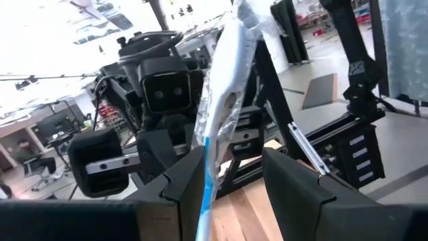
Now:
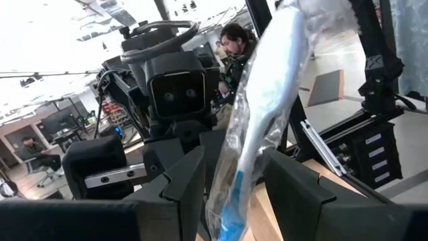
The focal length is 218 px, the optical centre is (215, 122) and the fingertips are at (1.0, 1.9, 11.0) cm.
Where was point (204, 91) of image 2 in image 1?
[189, 90]
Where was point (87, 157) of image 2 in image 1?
[89, 145]
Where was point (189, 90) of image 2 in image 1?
[176, 89]
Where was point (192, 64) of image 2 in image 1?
[178, 66]
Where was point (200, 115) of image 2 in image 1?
[186, 110]
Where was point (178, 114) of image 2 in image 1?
[167, 110]
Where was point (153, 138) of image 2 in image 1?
[145, 130]
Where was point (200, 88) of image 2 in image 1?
[186, 87]
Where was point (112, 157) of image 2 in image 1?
[109, 148]
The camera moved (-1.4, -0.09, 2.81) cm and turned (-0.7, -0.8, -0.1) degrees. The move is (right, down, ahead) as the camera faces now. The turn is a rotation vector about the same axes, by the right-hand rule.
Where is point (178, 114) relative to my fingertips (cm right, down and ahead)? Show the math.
In image 1: (167, 110)
Lens distortion: small
Corrected for the turn = (167, 110) rotated by (0.7, 0.8, 0.1) degrees = (170, 107)
Shift in x = 170 - 178 = -8 px, too small to triangulate
Depth ≈ 19.3 cm
Right of the camera = (x - centre x) · depth / focal length = (178 - 215) · 19.3 / 218 = -3.3 cm
Down from the camera = (y - centre y) · depth / focal length = (114 - 122) · 19.3 / 218 = -0.7 cm
From the fingertips = (right, down, depth) - fingertips = (-3.3, -0.7, 19.3) - (1.0, 1.9, 11.0) = (-4.3, -2.6, 8.3) cm
Between the fingers? no
